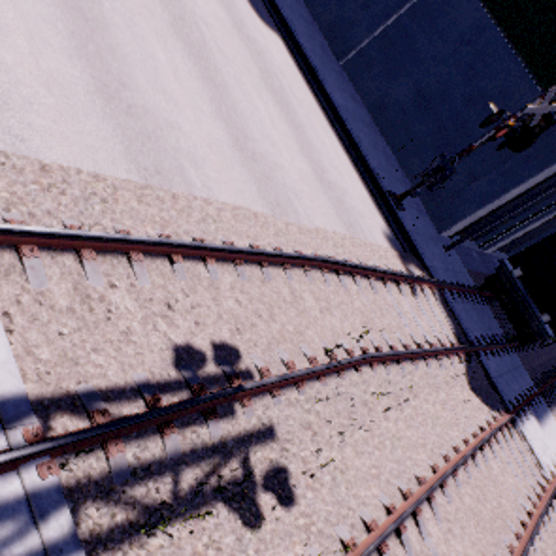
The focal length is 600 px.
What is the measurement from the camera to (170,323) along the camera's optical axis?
7098 millimetres

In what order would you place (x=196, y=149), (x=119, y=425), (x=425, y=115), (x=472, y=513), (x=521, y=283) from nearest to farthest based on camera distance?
(x=119, y=425), (x=196, y=149), (x=472, y=513), (x=521, y=283), (x=425, y=115)

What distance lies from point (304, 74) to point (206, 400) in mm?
16273

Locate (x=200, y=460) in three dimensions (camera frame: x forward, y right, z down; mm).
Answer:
(6233, -847, 1969)

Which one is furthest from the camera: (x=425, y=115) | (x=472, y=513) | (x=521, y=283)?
(x=425, y=115)

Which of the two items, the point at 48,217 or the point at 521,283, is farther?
the point at 521,283

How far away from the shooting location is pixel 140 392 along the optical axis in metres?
5.96

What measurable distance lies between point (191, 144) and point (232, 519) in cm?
677

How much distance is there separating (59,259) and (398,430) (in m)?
7.27

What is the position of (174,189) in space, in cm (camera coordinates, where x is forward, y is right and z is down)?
(937, -166, -133)

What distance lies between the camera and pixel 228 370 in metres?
7.51

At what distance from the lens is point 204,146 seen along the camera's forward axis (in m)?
11.2

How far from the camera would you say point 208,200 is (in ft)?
32.9

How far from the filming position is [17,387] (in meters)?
4.70

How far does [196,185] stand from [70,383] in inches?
213

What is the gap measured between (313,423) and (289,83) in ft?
40.8

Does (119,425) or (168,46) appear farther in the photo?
(168,46)

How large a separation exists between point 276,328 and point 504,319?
17399mm

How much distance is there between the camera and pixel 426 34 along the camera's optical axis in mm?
23806

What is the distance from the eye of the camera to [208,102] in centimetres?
1249

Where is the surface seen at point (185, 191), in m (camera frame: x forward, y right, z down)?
(9.63, -1.52, -1.34)

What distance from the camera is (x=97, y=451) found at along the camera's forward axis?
200 inches

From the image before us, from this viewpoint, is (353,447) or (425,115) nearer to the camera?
(353,447)
